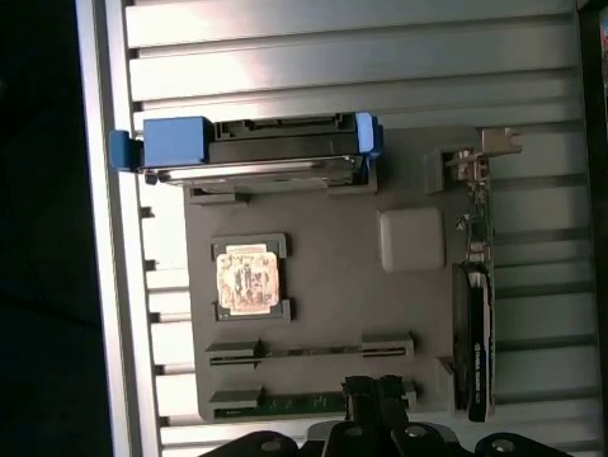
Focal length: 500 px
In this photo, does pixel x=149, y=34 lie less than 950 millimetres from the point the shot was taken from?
yes
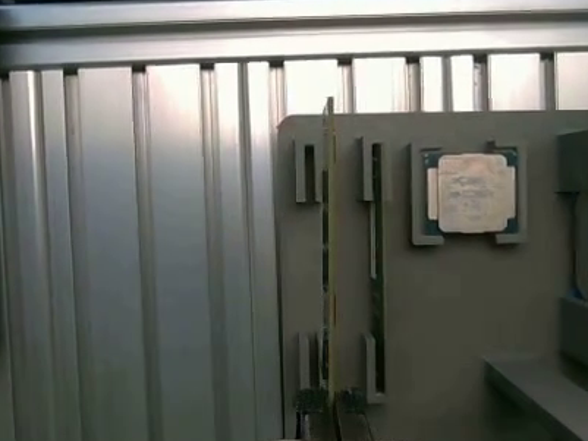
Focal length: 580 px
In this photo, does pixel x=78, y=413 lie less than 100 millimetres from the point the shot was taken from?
no
